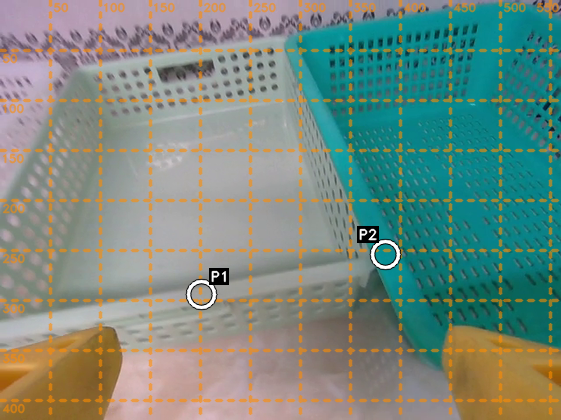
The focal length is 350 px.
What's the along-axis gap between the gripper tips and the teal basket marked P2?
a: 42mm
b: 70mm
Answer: b
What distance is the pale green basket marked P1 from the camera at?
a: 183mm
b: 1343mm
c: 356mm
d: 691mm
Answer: a
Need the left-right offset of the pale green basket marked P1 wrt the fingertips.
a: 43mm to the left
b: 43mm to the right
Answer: a
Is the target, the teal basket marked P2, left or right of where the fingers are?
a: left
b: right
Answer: b
